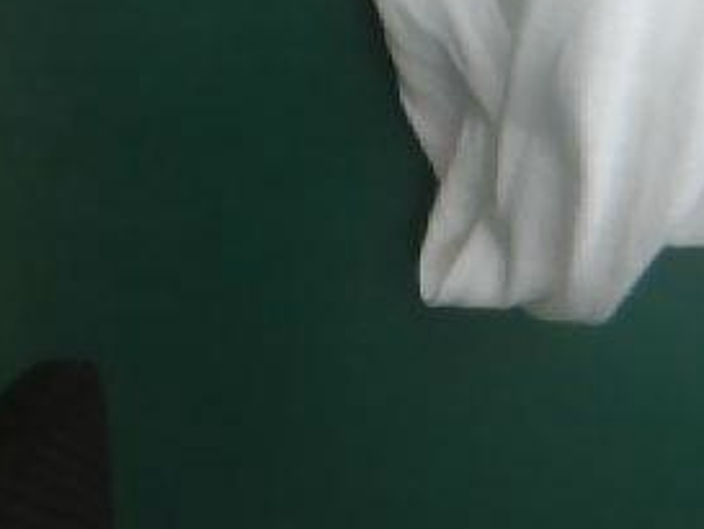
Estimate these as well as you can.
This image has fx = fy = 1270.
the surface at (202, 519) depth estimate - 9.3 in.
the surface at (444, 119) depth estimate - 8.4 in.
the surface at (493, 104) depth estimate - 8.2 in.
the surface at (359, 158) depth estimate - 8.5 in.
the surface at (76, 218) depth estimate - 8.6 in.
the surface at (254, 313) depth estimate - 8.8 in.
